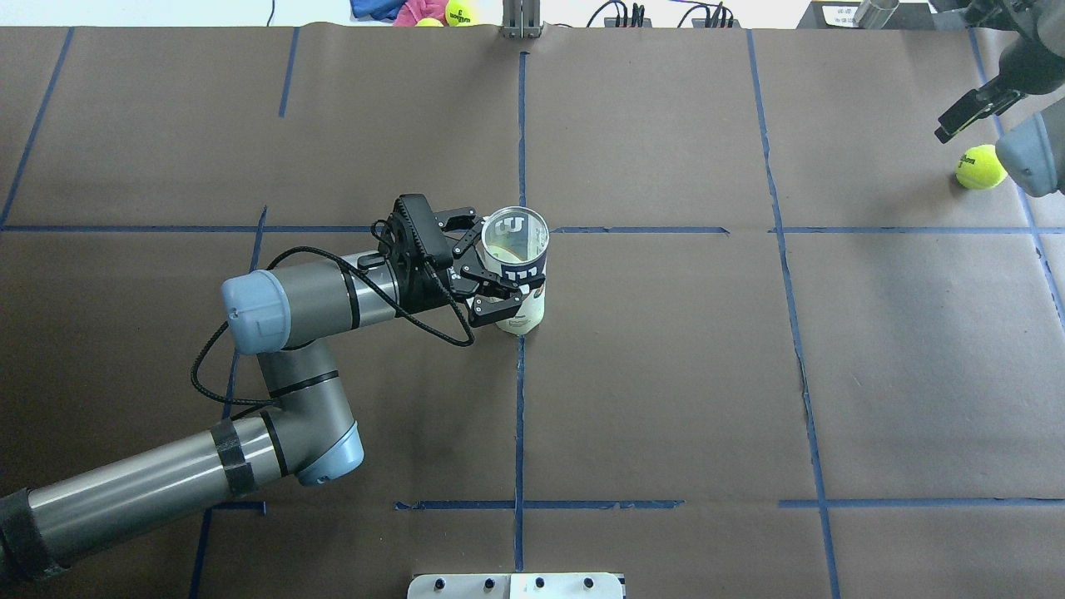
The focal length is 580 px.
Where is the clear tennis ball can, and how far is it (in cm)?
(515, 240), 73.6 cm
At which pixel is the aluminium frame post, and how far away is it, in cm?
(521, 18), 99.0 cm
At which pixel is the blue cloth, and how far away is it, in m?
(385, 9), 1.168 m
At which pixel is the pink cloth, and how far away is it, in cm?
(412, 12), 115.9 cm
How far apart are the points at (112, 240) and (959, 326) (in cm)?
127.1
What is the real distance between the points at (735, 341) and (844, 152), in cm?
38.7
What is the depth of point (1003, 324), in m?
0.85
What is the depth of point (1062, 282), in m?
0.87
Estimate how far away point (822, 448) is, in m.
0.79
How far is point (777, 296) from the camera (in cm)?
85.9
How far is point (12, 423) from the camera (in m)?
0.79
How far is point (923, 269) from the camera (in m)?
0.88
